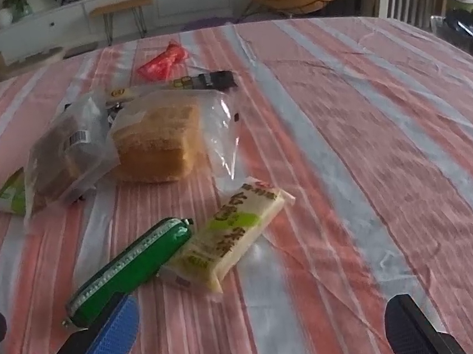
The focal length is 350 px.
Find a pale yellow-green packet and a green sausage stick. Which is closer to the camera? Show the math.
Pale yellow-green packet: pixel (232, 235), depth ~ 21.4 cm
Green sausage stick: pixel (131, 268), depth ~ 19.2 cm
Compare the depths: 19.2 < 21.4
Answer: green sausage stick
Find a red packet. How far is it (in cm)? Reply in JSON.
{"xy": [163, 63], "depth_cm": 42.6}
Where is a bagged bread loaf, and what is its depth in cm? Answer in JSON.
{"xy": [162, 143], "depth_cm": 24.7}
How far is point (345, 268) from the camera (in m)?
0.210
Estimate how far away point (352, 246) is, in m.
0.223
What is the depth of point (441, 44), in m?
0.563
